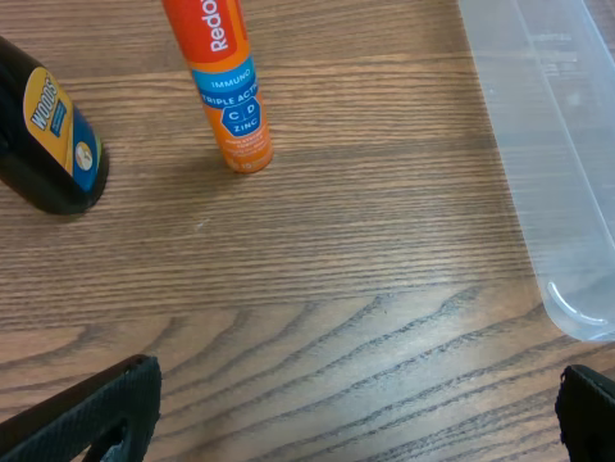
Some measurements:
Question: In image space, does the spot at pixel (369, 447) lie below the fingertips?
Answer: Yes

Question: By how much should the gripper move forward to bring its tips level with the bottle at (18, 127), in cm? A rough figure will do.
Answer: Approx. 9 cm

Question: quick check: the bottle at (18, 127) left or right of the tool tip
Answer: Left

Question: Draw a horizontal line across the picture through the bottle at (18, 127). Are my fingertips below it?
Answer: Yes

